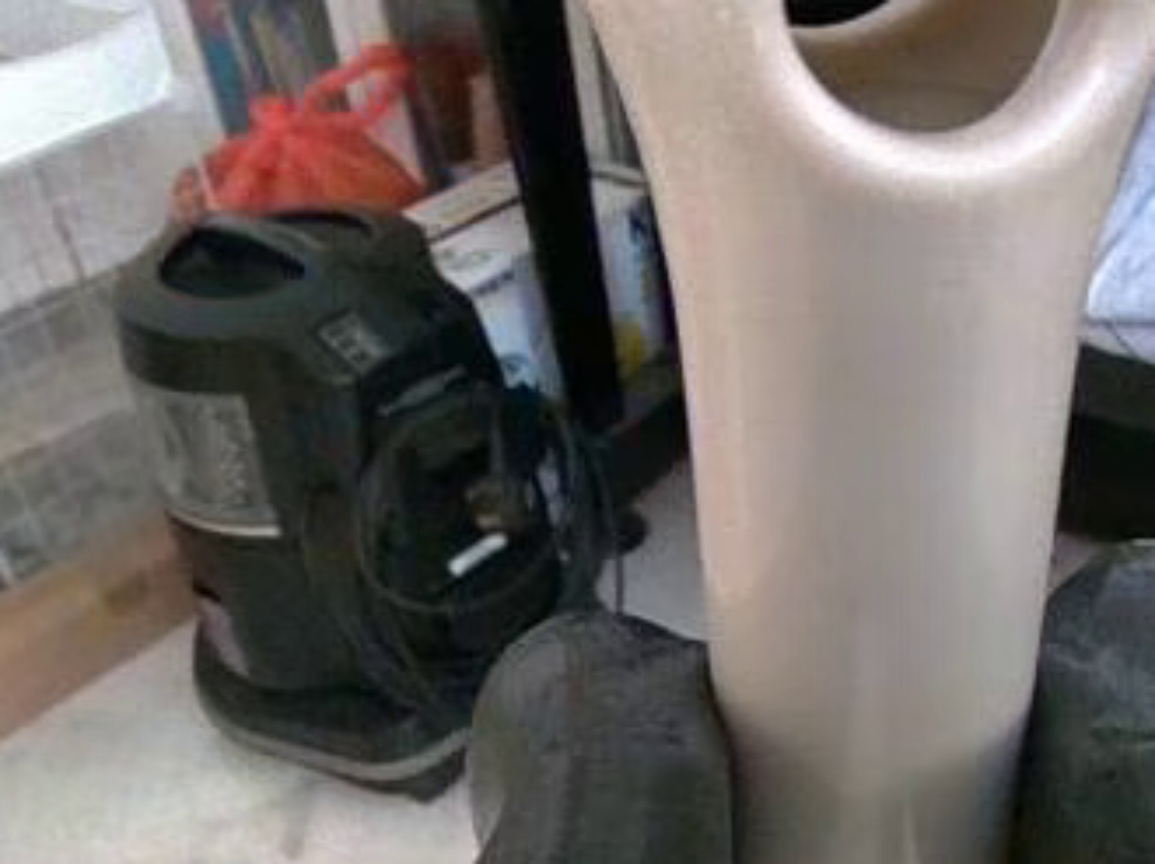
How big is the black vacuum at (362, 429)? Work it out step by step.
Real size ≈ 46.8 cm
Endpoints: (314, 212), (442, 789)
Size in pixels = √((442 - 314)² + (789 - 212)²) = 591 px
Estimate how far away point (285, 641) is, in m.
1.108
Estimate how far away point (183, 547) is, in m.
1.118
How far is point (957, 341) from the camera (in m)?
0.070
